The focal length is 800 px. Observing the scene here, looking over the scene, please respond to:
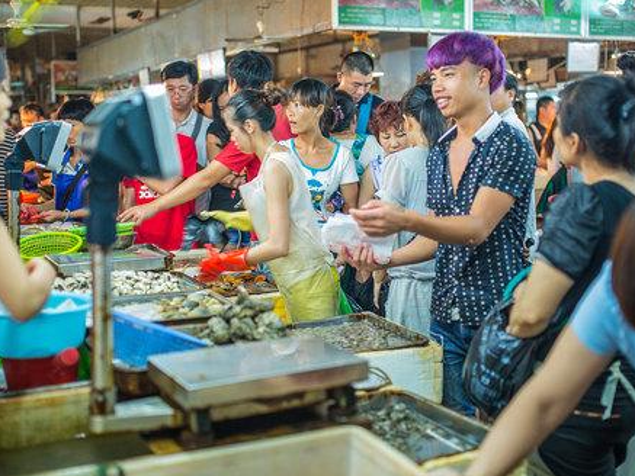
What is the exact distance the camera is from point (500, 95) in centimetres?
407

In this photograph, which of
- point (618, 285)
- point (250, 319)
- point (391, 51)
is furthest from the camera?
point (391, 51)

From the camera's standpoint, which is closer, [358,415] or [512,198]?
[358,415]

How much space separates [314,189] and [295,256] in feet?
2.69

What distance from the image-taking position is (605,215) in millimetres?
2078

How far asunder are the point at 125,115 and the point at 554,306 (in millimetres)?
1232

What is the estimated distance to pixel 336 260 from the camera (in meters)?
3.77

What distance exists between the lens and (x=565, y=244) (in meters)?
2.09

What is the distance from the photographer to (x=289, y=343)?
2.05m

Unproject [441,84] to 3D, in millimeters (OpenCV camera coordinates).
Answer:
(470, -583, 3027)

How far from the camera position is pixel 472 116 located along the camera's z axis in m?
3.03

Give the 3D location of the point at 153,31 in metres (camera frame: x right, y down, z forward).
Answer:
(-2.59, -3.27, 12.54)

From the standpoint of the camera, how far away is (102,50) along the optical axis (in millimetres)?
15197

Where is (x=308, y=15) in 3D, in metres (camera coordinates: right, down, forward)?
(-0.09, -2.32, 8.28)

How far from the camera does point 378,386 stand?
2.28 metres

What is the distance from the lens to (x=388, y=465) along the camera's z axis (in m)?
1.66

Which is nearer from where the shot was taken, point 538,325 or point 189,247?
point 538,325

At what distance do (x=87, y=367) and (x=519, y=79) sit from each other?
34.8ft

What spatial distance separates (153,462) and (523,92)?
9834 mm

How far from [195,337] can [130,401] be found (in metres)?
0.46

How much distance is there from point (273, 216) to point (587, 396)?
1.68 metres

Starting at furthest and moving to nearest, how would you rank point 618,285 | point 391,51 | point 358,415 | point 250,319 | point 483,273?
1. point 391,51
2. point 483,273
3. point 250,319
4. point 358,415
5. point 618,285

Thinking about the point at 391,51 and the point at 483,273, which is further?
the point at 391,51
